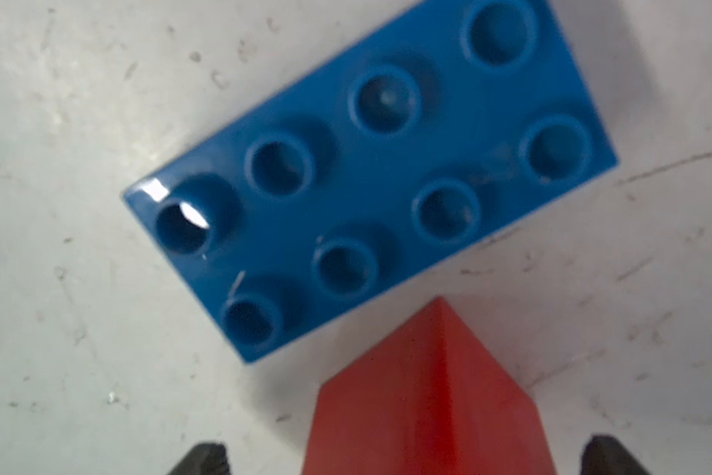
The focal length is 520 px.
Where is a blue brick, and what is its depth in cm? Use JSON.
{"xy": [441, 128], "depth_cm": 6.9}
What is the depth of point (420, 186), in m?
0.071
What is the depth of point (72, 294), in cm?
10.1
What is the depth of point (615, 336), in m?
0.102
